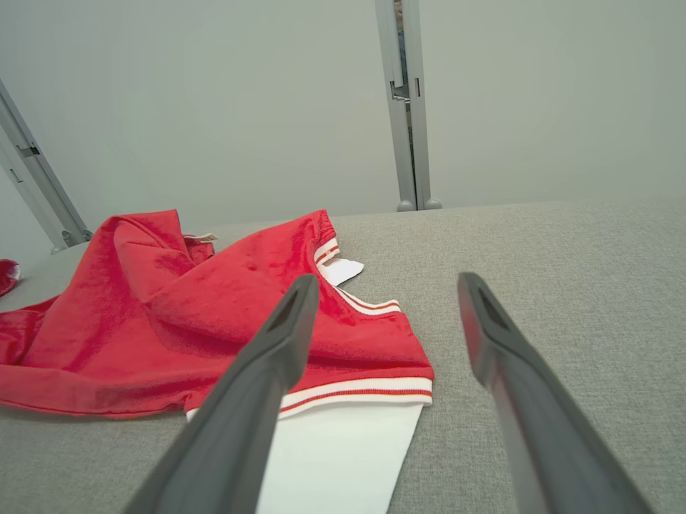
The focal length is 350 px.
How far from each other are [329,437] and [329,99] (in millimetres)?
706

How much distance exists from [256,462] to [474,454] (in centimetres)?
17.1

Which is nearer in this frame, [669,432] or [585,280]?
[669,432]

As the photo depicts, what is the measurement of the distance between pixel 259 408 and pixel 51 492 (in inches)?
10.64

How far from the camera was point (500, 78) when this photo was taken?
2.162 feet

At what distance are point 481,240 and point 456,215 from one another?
0.086 metres

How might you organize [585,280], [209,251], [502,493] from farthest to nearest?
[209,251] > [585,280] > [502,493]

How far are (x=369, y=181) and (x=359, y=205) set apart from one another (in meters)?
0.069

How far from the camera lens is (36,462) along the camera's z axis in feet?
0.842

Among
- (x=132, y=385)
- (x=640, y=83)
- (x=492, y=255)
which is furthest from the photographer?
(x=640, y=83)

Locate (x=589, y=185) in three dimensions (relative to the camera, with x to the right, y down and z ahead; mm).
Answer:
(540, -156, 721)

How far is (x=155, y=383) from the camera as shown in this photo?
0.839 feet

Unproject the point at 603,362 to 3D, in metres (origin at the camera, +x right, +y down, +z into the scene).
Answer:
(0.173, 0.070, 0.218)

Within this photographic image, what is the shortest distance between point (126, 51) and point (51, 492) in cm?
87.9

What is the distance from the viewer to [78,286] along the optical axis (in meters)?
0.347

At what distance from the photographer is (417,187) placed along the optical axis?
82.0 centimetres

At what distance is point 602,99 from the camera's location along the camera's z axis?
24.96 inches

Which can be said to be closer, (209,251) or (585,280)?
(585,280)

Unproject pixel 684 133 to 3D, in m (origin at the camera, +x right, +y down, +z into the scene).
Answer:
(0.679, -0.247, 0.625)

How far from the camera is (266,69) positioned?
756 mm

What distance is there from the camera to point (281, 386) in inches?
3.21

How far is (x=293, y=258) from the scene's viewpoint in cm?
34.9

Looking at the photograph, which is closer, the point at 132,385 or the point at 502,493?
the point at 502,493
